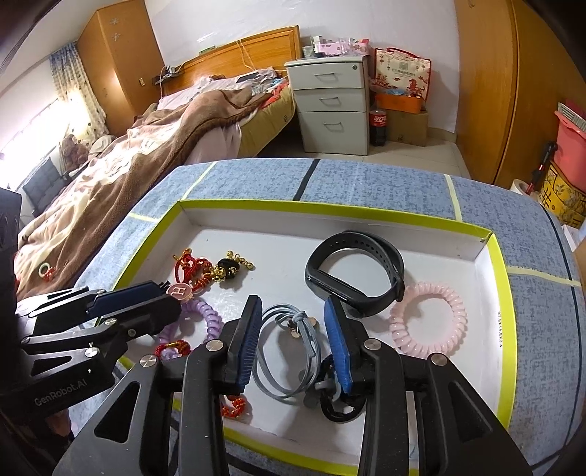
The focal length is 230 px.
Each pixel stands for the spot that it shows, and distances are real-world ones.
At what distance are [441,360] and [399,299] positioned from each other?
0.178ft

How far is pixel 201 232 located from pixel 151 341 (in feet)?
0.38

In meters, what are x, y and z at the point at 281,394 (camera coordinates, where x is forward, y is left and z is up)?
(0.108, 0.005, -0.085)

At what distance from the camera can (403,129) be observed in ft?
3.72

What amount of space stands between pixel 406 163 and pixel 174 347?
130.5cm

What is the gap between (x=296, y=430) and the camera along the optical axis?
0.09m

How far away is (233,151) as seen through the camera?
2.429 feet

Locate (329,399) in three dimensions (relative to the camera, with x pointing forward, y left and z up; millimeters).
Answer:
(94, -19, -77)

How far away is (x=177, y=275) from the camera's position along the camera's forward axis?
0.17 metres

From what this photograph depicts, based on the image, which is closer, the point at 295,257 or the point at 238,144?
the point at 295,257

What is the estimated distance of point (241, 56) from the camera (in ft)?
3.88

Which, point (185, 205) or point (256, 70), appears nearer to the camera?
point (185, 205)

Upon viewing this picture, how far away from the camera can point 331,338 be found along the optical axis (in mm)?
97

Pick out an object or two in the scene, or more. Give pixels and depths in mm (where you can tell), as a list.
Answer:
- black wristband [355, 278]: 148 mm
- pink coil tie [429, 322]
- grey cord hair tie [289, 352]

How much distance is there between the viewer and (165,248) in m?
0.19

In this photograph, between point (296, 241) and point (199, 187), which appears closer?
point (296, 241)

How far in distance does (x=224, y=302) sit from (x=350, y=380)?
0.11m

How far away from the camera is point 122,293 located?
0.12 meters
